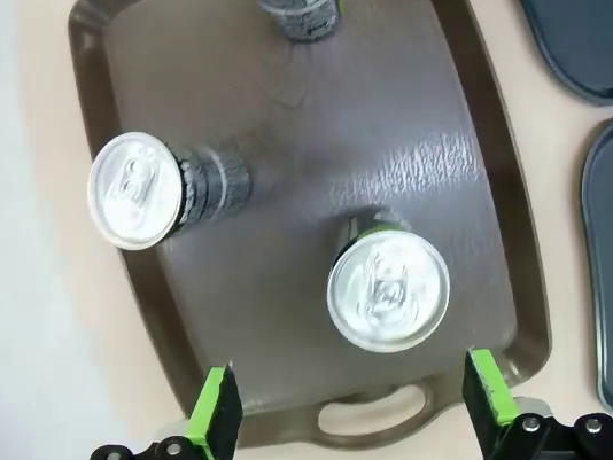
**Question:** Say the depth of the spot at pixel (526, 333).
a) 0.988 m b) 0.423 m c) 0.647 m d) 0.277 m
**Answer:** d

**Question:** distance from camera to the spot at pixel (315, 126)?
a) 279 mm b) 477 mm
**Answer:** a

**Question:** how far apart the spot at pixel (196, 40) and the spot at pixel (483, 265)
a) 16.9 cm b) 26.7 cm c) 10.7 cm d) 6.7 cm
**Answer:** b

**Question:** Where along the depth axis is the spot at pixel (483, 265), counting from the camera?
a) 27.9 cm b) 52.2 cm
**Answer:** a

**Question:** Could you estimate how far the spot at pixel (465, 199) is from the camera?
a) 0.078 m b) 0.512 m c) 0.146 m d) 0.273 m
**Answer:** d

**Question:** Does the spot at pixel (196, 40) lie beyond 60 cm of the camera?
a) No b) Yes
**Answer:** a

